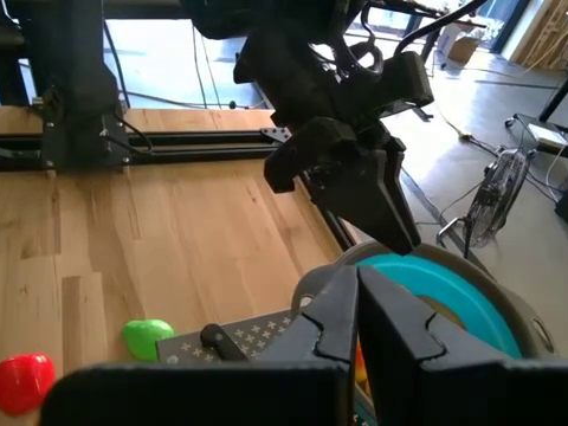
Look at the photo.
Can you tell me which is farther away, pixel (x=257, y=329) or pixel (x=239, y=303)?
Pixel (x=239, y=303)
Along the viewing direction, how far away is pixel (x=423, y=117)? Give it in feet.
10.4 ft
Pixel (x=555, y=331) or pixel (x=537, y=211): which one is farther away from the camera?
Pixel (x=537, y=211)
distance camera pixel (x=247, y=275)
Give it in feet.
1.9 ft
